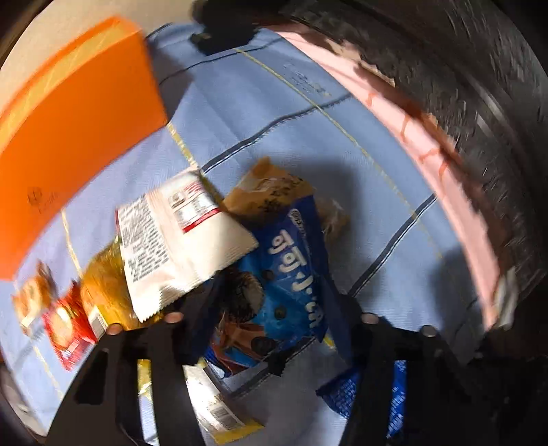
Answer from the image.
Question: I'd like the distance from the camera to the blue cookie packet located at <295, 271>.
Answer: 11.0 centimetres.

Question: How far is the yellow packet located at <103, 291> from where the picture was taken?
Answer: 10.3 centimetres.

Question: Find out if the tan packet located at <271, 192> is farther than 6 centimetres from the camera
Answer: Yes.

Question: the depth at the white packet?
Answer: 11.7 centimetres.

